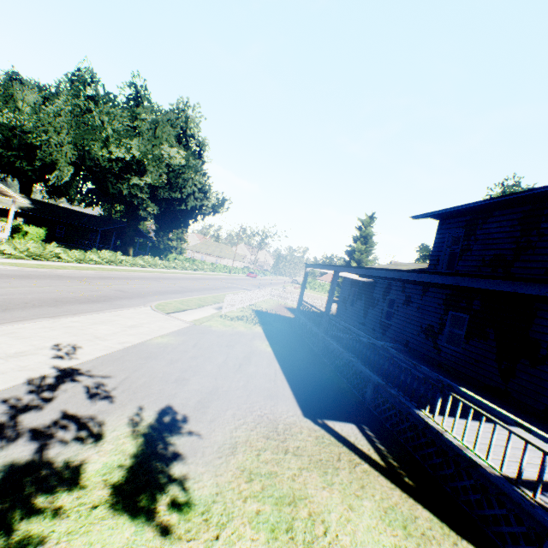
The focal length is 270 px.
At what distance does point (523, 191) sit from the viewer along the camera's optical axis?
9.04 meters

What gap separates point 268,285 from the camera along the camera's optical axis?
55062mm

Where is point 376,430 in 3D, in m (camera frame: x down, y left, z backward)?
(4.15, -2.72, -7.29)

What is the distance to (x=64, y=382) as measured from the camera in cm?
623

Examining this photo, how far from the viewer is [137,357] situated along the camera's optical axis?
8.38 m

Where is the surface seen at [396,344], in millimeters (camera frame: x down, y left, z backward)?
(3867, -6727, -15000)

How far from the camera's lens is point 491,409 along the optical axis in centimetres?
502

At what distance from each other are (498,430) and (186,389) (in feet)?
25.9

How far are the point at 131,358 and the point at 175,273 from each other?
2866 cm

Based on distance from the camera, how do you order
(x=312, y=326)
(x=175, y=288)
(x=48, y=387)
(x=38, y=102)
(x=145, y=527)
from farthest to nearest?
(x=38, y=102) > (x=175, y=288) > (x=312, y=326) > (x=48, y=387) > (x=145, y=527)

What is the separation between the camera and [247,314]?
19359 mm

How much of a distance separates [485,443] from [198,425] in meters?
6.15

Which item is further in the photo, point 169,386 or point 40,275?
point 40,275

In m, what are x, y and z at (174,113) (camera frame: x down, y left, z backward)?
(-21.62, 13.44, -36.91)

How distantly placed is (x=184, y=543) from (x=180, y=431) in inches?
86.9

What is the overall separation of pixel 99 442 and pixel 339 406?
6163 millimetres

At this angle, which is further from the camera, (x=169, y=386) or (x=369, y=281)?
(x=369, y=281)

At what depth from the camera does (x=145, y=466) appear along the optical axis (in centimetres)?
444

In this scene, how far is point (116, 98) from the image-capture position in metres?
32.0

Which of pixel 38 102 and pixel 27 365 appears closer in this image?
pixel 27 365

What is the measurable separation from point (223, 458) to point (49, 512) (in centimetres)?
248

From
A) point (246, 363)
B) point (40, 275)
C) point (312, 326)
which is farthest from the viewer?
point (40, 275)

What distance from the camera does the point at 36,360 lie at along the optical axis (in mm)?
6801
